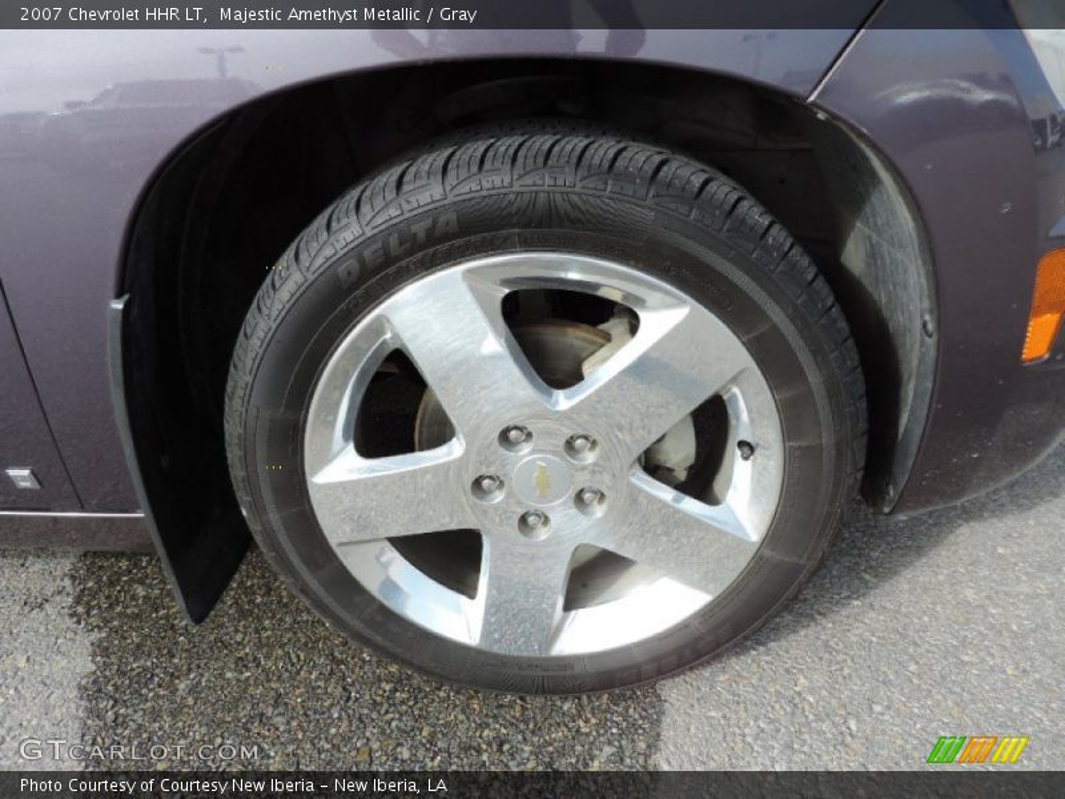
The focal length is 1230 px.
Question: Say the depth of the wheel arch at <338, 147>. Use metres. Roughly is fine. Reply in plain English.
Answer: Depth: 1.4 m.

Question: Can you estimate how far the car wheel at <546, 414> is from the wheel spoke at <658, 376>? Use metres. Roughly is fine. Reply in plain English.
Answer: Around 0.1 m.

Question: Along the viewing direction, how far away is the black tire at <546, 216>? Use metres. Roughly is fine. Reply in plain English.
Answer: The black tire at <546, 216> sits about 1.1 m away.

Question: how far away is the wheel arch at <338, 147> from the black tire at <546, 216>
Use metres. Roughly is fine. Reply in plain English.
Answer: roughly 0.4 m

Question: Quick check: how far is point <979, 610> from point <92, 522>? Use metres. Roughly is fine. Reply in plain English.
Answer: About 1.0 m.

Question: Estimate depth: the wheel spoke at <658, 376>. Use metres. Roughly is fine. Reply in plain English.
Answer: I'd say 1.2 m.

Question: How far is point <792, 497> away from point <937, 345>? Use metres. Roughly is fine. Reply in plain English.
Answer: Roughly 0.2 m.

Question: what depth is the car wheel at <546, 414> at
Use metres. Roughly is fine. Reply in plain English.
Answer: I'd say 1.2 m.

